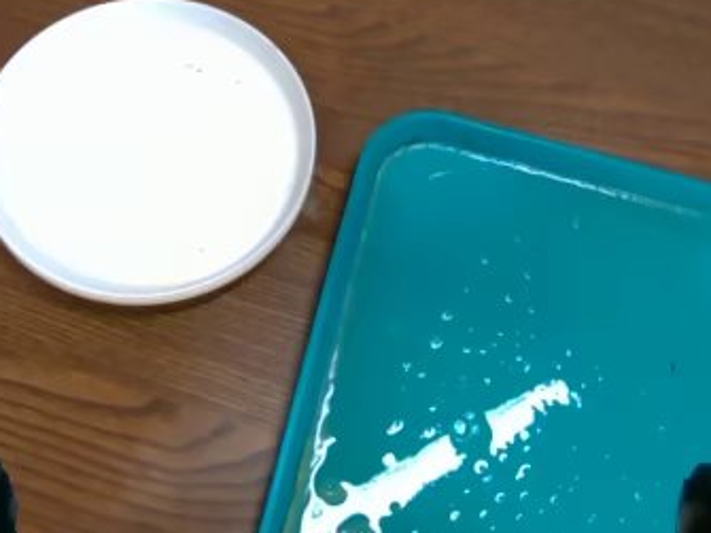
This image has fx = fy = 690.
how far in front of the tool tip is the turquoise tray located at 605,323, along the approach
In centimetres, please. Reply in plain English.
Depth-wise, along the approach, the turquoise tray located at 605,323 lies in front of the fingers by 26.7 cm.

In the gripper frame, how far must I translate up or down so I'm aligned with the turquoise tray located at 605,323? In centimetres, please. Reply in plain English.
In the gripper's frame, the vertical correction needed to align with the turquoise tray located at 605,323 is 13.9 cm down.

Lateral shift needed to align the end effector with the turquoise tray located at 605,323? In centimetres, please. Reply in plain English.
The side-to-side move that centers the gripper on the turquoise tray located at 605,323 is 14.9 cm right.

